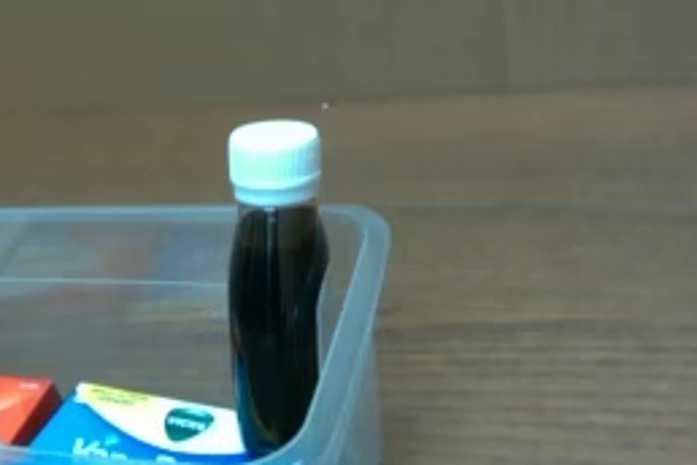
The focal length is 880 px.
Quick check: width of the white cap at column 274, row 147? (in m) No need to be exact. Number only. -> 0.03
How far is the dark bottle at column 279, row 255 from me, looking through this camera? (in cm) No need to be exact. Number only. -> 28
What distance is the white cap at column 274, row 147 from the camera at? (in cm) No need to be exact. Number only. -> 28
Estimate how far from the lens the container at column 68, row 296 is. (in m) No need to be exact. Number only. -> 0.38
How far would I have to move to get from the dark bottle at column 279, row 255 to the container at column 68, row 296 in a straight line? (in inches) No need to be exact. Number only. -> 5
